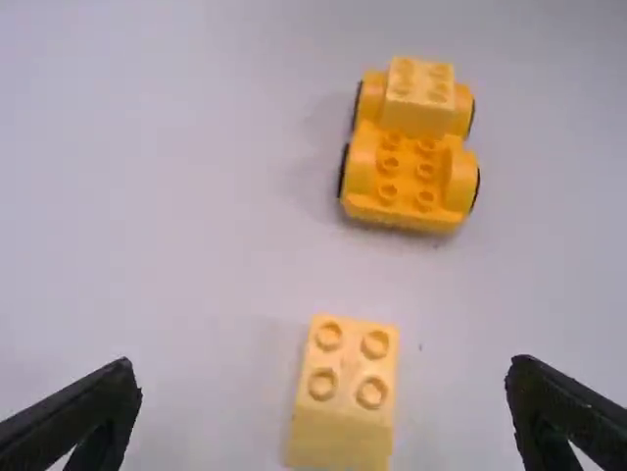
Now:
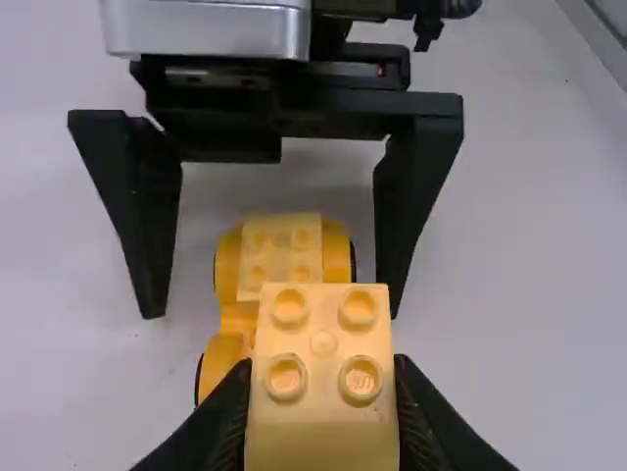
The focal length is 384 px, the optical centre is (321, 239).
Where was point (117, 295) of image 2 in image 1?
[264, 115]
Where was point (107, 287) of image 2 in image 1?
[257, 109]
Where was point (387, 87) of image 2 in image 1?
moved
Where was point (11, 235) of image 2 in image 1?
[182, 63]
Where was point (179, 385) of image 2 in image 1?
[313, 180]
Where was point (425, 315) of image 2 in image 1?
[521, 174]
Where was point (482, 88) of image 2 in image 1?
[593, 26]
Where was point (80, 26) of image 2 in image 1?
out of view
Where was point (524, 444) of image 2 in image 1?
[599, 274]
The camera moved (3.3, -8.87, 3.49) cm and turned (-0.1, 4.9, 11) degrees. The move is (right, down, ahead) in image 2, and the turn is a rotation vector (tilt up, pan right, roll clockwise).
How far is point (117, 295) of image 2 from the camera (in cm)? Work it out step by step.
Same point in image 1: (264, 115)
Lens distortion: small
Without the rotation = (264, 115) rotated by (0.1, -4.9, -11) degrees = (207, 128)
Disparity in y = 128 - 295 = -167 px
Pixels from centre = 128 - 239 = -111 px
Depth = (focal length · move down - pixels from centre · move ahead) / disparity = (384 · (-8.87) - (-111) · 3.49) / (-167) = (-3406.08 - (-387.39)) / (-167) = -3018.69 / (-167) = 18.1 cm
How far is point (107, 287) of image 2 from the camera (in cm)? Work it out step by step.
Same point in image 1: (257, 109)
Lens distortion: small
Without the rotation = (257, 109) rotated by (0.1, -4.9, -11) degrees = (198, 124)
Disparity in y = 124 - 287 = -163 px
Pixels from centre = 124 - 239 = -115 px
Depth = (focal length · move down - pixels from centre · move ahead) / disparity = (384 · (-8.87) - (-115) · 3.49) / (-163) = (-3406.08 - (-401.35)) / (-163) = -3004.73 / (-163) = 18.4 cm
